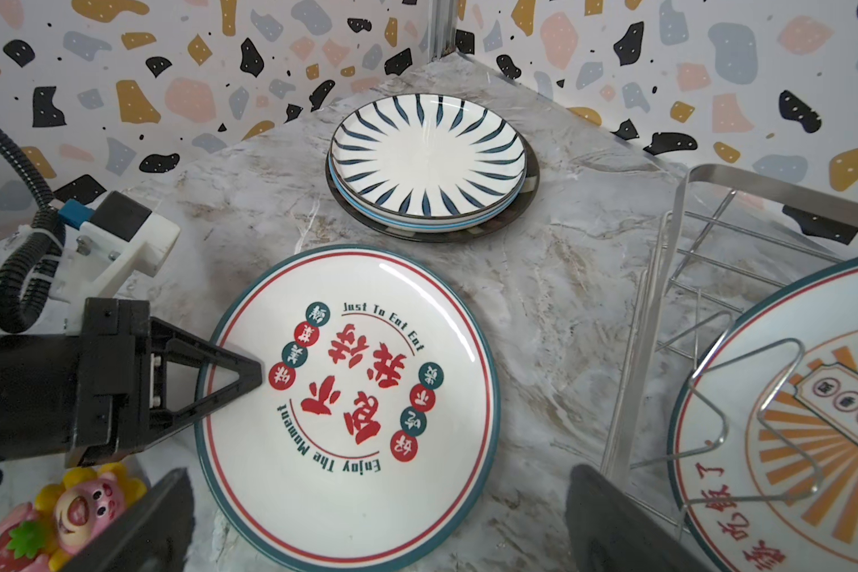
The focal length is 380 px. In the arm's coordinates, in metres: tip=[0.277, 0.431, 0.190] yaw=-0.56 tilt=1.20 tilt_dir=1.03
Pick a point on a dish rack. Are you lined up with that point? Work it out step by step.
Dish rack: at (679, 303)
Going straight down, the gripper lands at: (386, 567)
Offset right in the image ≈ 0.251 m
Offset up in the image ≈ 0.169 m
Image right, in the arm's axes = (cos(yaw), sin(yaw)) = (cos(-0.56), sin(-0.56)) = (0.847, -0.531)
Image up, in the arm's axes = (-sin(yaw), cos(yaw)) = (0.531, 0.847)
Move = offset right × image right + offset up × image up = 0.251 × (0.847, -0.531) + 0.169 × (0.531, 0.847) = (0.302, 0.010) m
Goal = tip + move = (0.277, 0.431) + (0.302, 0.010) = (0.579, 0.441) m
Length of the move = √(0.302² + 0.010²) = 0.302 m
Lined up (within 0.02 m)? 0.302 ≥ 0.02, so no
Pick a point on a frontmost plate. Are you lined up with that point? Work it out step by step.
Frontmost plate: at (346, 462)
Going straight down, the gripper lands at: (386, 567)
Offset right in the image ≈ -0.026 m
Offset up in the image ≈ 0.055 m
Image right, in the arm's axes = (cos(yaw), sin(yaw)) = (cos(-0.56), sin(-0.56)) = (0.847, -0.531)
Image up, in the arm's axes = (-sin(yaw), cos(yaw)) = (0.531, 0.847)
Move = offset right × image right + offset up × image up = -0.026 × (0.847, -0.531) + 0.055 × (0.531, 0.847) = (0.007, 0.060) m
Goal = tip + move = (0.277, 0.431) + (0.007, 0.060) = (0.284, 0.491) m
Length of the move = √(0.007² + 0.060²) = 0.060 m
Lined up (within 0.02 m)? 0.060 ≥ 0.02, so no
